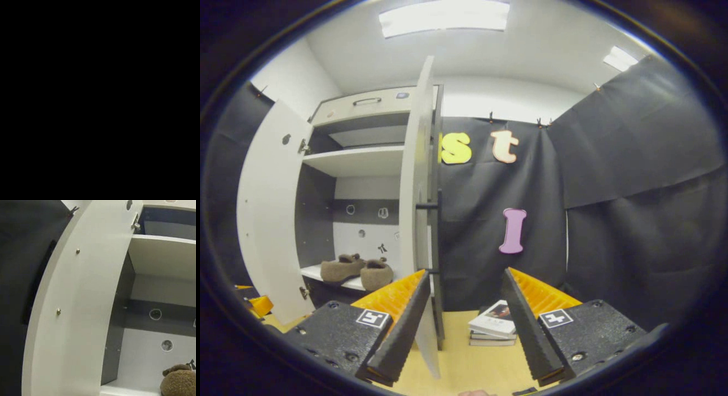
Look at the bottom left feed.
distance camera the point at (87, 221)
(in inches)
About 11.5 in from the camera.
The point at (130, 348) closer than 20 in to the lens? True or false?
false
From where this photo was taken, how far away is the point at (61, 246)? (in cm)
The depth is 25.1 cm.
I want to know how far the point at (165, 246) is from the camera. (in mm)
Roughly 559 mm.
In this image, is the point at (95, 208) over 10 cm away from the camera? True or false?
true
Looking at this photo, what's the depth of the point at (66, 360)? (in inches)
Estimated at 11.1 in.
